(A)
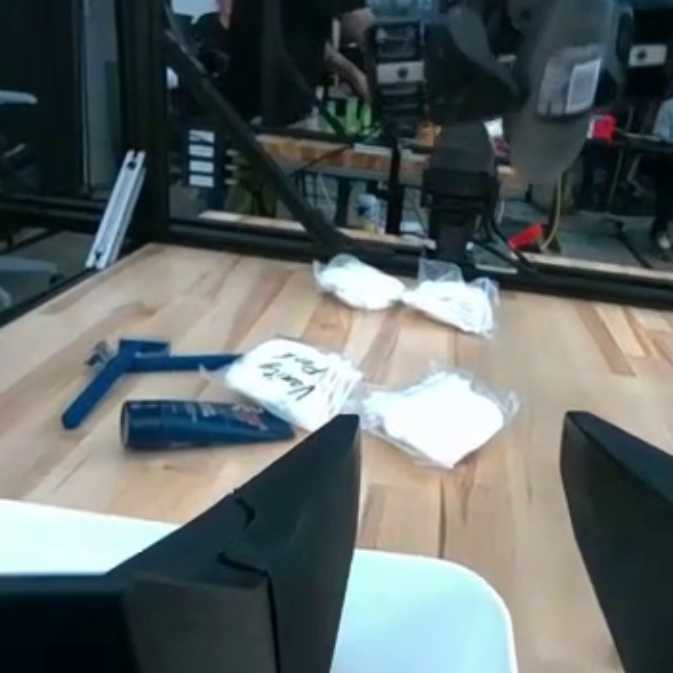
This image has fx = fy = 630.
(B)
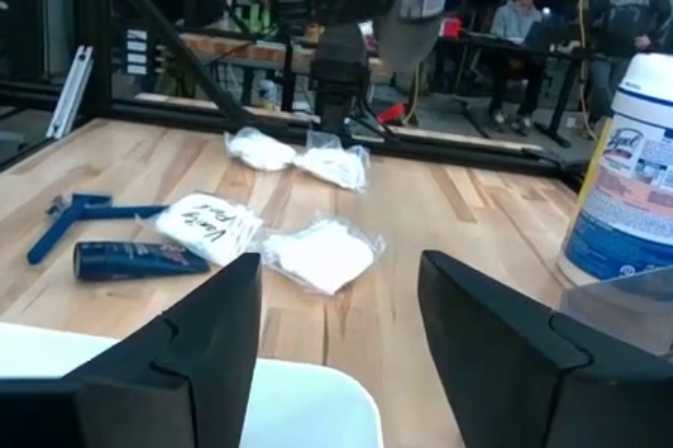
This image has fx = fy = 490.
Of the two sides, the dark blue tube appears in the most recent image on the left.
